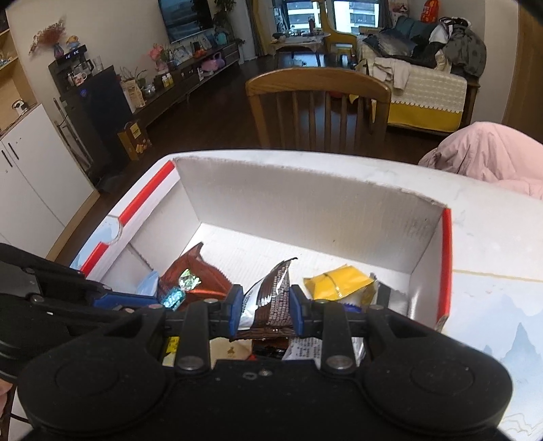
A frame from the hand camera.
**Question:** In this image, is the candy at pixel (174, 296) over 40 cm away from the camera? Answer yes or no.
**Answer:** no

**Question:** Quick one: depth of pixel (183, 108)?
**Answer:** 265.0 cm

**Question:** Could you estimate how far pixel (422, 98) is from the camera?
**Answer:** 127.3 cm

